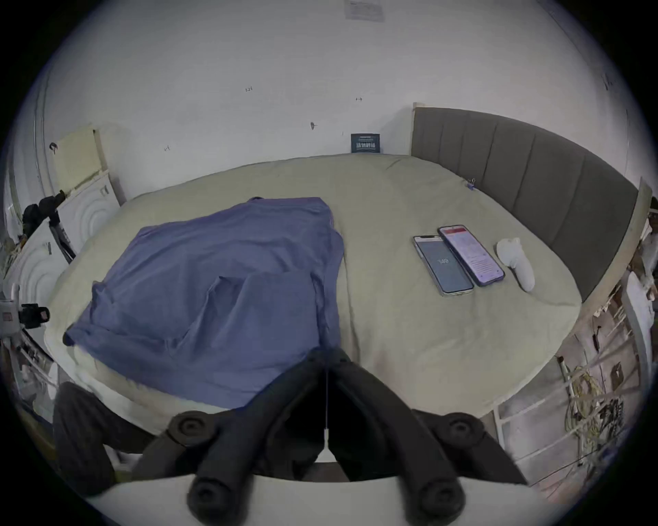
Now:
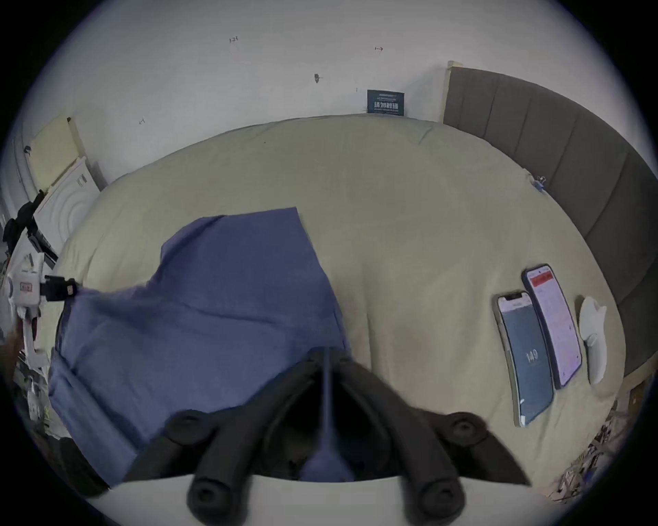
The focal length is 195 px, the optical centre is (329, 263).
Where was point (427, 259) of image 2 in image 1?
[374, 223]
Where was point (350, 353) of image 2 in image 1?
[335, 251]
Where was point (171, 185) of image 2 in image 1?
[212, 199]
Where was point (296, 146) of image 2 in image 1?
[301, 177]
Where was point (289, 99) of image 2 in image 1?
[291, 142]
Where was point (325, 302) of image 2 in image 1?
[323, 236]
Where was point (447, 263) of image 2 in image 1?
[384, 224]
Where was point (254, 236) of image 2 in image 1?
[286, 217]
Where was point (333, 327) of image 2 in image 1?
[327, 243]
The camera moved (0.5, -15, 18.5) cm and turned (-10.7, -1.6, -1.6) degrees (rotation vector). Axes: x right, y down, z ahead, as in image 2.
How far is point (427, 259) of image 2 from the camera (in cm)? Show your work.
Same point in image 1: (374, 223)
Lens distortion: too large to triangulate
Depth: about 18.9 cm
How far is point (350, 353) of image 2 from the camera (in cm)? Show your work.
Same point in image 1: (335, 251)
Lens distortion: too large to triangulate
Depth: about 13.8 cm
